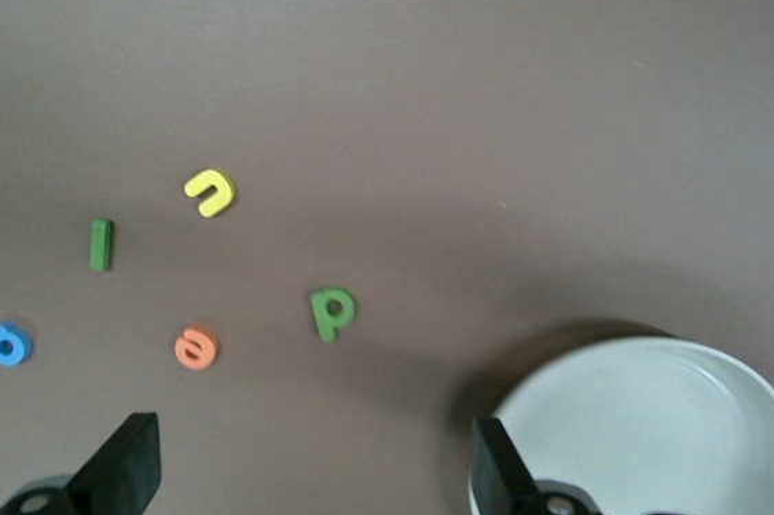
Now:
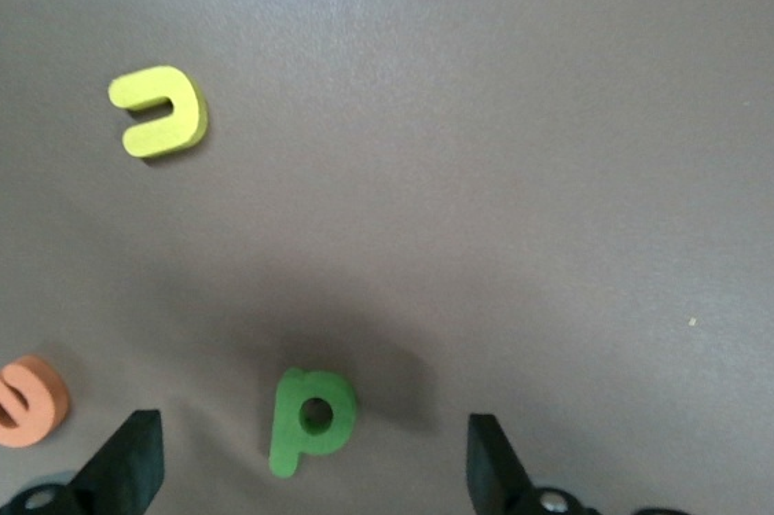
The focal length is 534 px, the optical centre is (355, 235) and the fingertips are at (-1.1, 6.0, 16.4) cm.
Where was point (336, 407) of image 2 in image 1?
[342, 301]
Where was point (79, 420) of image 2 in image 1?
[225, 346]
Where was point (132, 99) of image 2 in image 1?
[197, 191]
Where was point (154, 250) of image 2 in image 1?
[231, 256]
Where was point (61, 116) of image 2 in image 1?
[165, 208]
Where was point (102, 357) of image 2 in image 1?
[225, 314]
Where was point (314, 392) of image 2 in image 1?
[330, 297]
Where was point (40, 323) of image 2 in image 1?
[190, 307]
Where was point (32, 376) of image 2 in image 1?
[197, 332]
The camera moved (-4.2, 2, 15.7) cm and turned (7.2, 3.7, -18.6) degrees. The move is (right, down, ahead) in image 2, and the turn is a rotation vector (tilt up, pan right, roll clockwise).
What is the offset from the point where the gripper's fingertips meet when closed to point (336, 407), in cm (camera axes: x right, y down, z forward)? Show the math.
Same point in image 1: (342, 301)
Lens distortion: small
Without the rotation = (342, 301) rotated by (-7.2, -3.7, 18.6) degrees = (275, 356)
Disparity in x = 275 - 336 = -61 px
Pixels from centre = 275 - 355 = -80 px
Depth = (focal length * move right - pixels from centre * move ahead) / disparity = (534 * (-4.2) - (-80) * 15.7) / (-61) = (-2242.8 - (-1256)) / (-61) = -986.8 / (-61) = 16.2 cm
Right of the camera = (x - centre x) * depth / focal length = (336 - 355) * 16.2 / 534 = -0.6 cm
Down from the camera = (y - centre y) * depth / focal length = (407 - 235) * 16.2 / 534 = 5.2 cm
Offset = (right, down, depth) - fingertips = (-0.6, 5.2, 16.2) - (-1.1, 6.0, 16.4) = (0.5, -0.8, -0.2) cm
If I closed now, would that point be between the fingertips? yes
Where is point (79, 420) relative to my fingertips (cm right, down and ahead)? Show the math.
Same point in image 1: (225, 346)
Lens distortion: small
Without the rotation = (225, 346) rotated by (-7.2, -3.7, 18.6) degrees = (142, 364)
Disparity in x = 142 - 79 = 63 px
Pixels from centre = 142 - 355 = -213 px
Depth = (focal length * move right - pixels from centre * move ahead) / disparity = (534 * (-4.2) - (-213) * 15.7) / 63 = (-2242.8 - (-3344.1)) / 63 = 1101.3 / 63 = 17.5 cm
Right of the camera ~ -9.2 cm
Down from the camera ~ 6.2 cm
Offset = (right, down, depth) - fingertips = (-9.2, 6.2, 17.5) - (-1.1, 6.0, 16.4) = (-8.1, 0.2, 1.1) cm
If I closed now, would that point be between the fingertips? no
